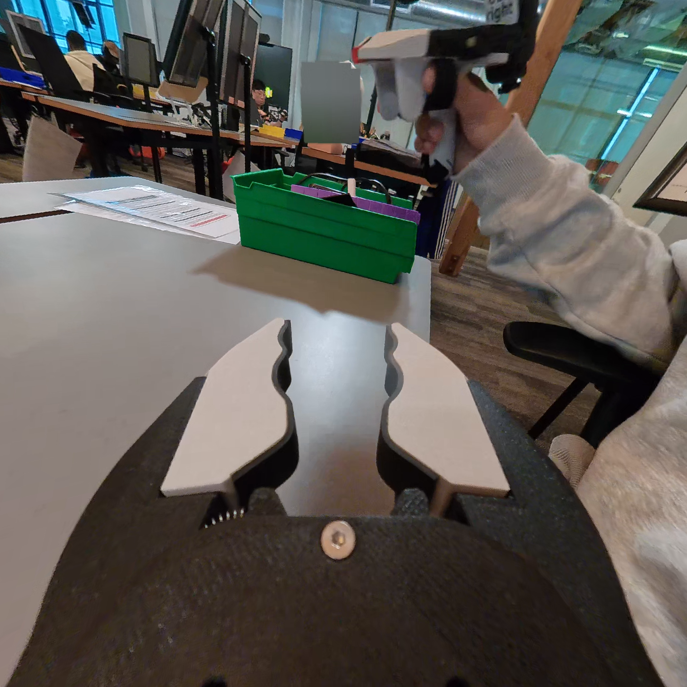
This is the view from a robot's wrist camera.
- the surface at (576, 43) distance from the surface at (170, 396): 668.2 centimetres.
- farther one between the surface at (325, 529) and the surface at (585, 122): The surface at (585, 122).
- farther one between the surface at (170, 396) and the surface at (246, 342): The surface at (170, 396).
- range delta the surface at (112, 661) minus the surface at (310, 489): -14.4 centimetres.
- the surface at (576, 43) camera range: 405.8 centimetres.
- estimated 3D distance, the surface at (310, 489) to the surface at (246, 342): 11.9 centimetres.
